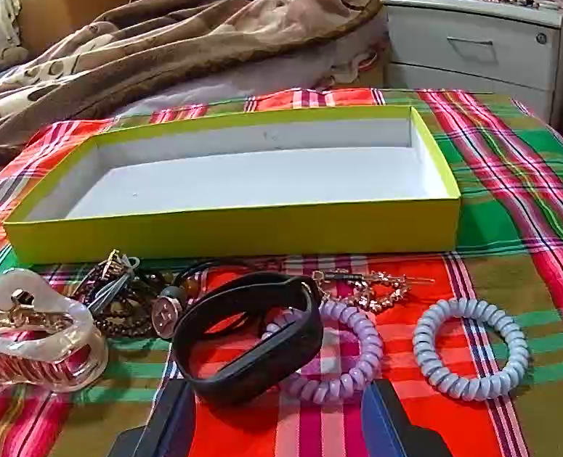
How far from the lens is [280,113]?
1.159 feet

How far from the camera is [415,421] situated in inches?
6.02

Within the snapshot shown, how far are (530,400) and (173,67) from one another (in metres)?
0.710

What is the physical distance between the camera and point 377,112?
34.3 cm

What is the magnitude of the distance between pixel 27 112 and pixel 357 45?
2.316 feet

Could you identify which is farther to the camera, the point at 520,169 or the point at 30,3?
the point at 30,3

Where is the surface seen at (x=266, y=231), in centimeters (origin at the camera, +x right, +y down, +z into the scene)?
(-0.8, 0.2, 23.4)

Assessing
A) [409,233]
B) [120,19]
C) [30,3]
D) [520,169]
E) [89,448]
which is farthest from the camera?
[30,3]

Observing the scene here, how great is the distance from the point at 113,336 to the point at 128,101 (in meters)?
0.529

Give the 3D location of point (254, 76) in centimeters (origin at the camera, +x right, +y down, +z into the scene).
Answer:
(-4.5, -26.5, 74.6)

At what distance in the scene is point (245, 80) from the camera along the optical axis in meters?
0.736

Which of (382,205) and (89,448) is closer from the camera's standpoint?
(89,448)

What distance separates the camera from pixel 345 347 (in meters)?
0.189

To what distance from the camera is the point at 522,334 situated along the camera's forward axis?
0.563ft

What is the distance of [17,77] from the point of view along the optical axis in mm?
1059

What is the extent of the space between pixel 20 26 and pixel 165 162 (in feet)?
8.266

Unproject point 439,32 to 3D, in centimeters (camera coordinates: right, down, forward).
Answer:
(33.6, -42.9, 85.6)

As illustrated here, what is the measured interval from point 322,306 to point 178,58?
2.140 feet

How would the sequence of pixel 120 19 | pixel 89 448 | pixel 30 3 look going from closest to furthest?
pixel 89 448
pixel 120 19
pixel 30 3

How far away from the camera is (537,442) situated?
13.4 cm

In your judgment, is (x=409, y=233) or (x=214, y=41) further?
(x=214, y=41)

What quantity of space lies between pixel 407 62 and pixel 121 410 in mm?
966

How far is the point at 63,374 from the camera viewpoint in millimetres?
168
